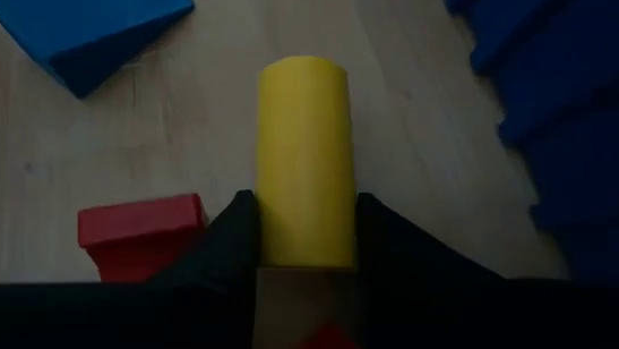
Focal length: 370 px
The arm brings its fingertips to the blue wedge by translating the gripper 7.1 cm to the left, 5.4 cm up and 3.6 cm forward.
Compared with the fingertips, the red block sits off to the side by 4.0 cm to the left.
The distance from the camera to the red block is 8.5 cm.
